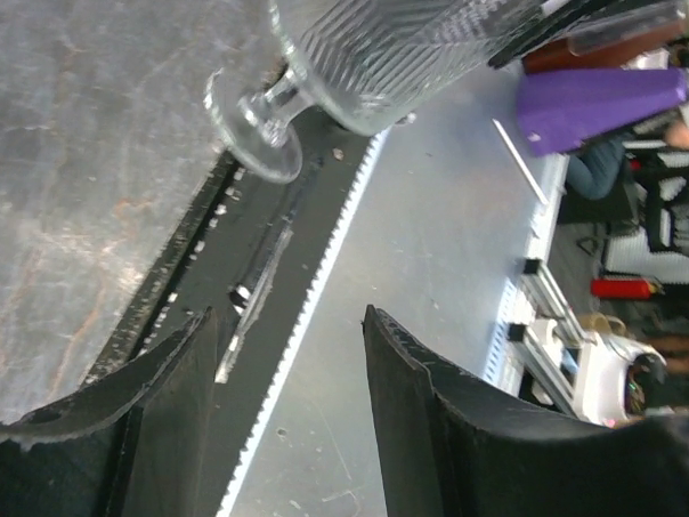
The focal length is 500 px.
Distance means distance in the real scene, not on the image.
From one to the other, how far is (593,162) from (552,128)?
2165 mm

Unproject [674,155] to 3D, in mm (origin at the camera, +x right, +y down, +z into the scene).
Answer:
(2224, -697, 3547)

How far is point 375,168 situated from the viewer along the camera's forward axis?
0.504 metres

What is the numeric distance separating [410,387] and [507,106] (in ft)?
2.448

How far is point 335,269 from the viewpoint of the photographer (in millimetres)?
455

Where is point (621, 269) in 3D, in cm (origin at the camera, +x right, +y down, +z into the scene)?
(211.3, 8.8, 399.7)

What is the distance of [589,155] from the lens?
2702 mm

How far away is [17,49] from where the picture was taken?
25.6 cm

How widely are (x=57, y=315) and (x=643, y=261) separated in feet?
14.343

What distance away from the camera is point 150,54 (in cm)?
31.7

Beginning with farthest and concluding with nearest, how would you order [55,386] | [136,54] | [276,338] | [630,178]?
1. [630,178]
2. [276,338]
3. [136,54]
4. [55,386]

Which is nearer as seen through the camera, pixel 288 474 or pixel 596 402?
pixel 288 474

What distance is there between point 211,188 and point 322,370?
188mm

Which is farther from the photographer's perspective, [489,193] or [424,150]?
[489,193]

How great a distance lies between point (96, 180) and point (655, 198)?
165.03 inches

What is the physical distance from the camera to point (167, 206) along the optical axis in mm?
327

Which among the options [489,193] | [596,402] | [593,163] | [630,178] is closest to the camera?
[489,193]

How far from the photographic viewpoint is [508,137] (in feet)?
2.490

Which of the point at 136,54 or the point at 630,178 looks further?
the point at 630,178

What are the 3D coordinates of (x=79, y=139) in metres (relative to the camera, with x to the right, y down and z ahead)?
(-0.159, -0.071, 0.281)

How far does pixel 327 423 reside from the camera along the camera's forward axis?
0.442 meters

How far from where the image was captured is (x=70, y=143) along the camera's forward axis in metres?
0.277

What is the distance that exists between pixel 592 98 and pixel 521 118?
95 mm
